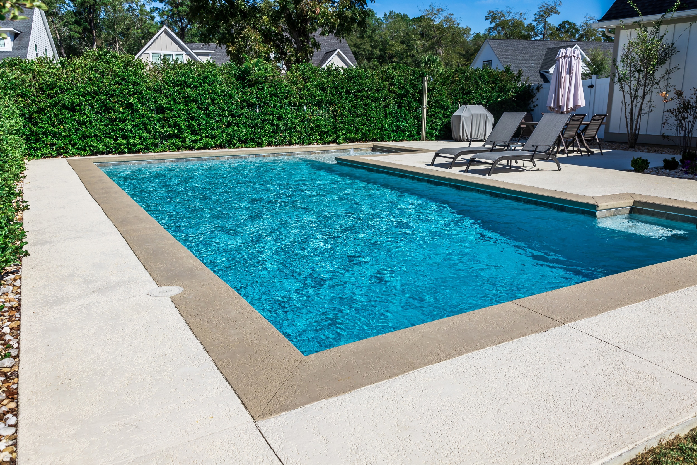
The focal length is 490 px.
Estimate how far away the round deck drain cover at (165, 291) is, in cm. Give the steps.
Edges: (148, 291), (182, 290)
Real span ≈ 24.6 cm
Apparent span = √((182 - 148)² + (291 - 290)²) = 34 px
Distance from the camera = focal length · real span / apparent span = 490 · 24.6 / 34 = 354.5 cm
